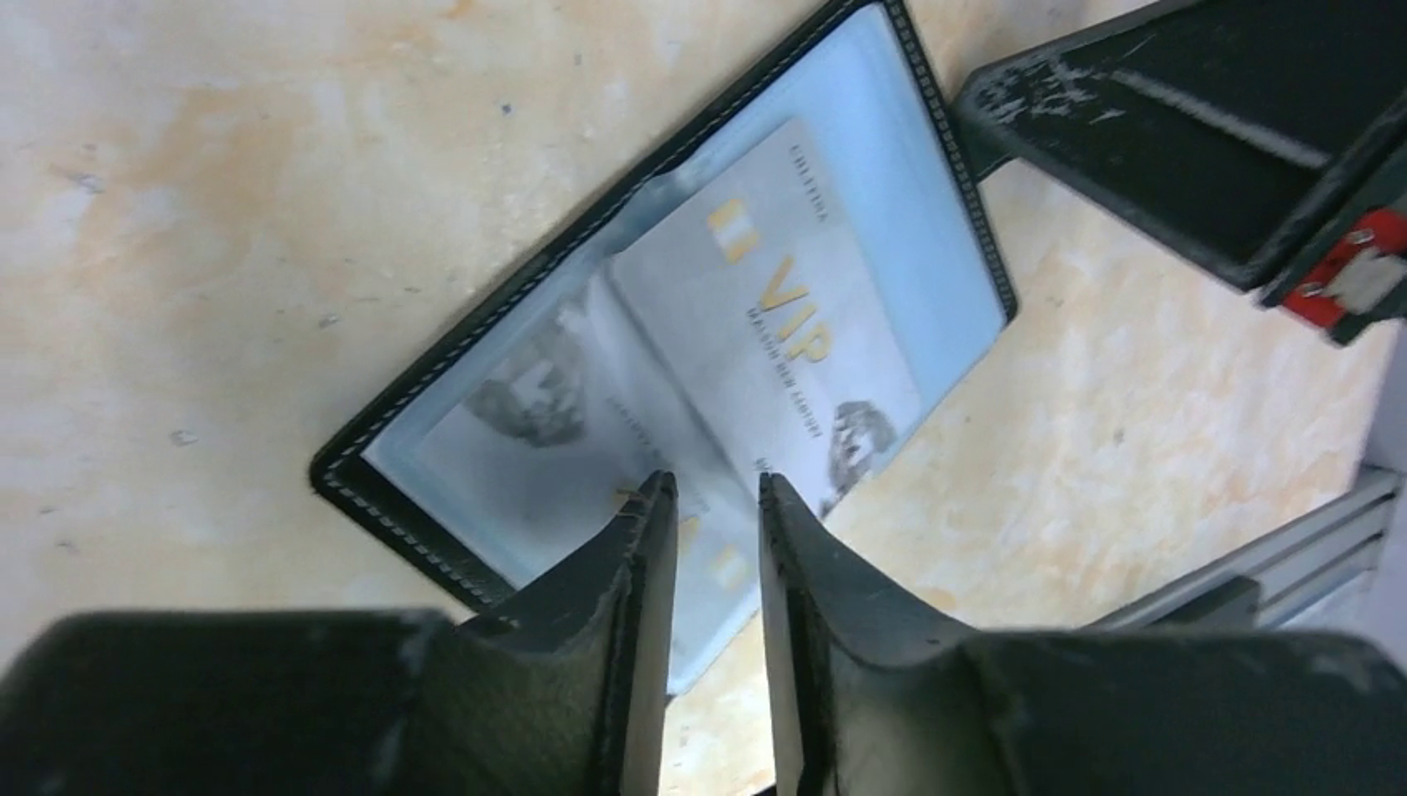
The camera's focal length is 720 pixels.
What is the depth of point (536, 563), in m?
0.147
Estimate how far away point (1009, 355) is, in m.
0.224
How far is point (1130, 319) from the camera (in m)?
0.257
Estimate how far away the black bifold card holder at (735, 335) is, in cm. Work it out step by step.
Actual size: about 15.5 cm
Edge pixels: (466, 603), (958, 147)
Size in the image = sqrt((958 - 466)^2 + (603 - 147)^2) = 671 px
Distance = focal length * actual size / size in the image = 720 * 15.5 / 671 = 16.6 cm
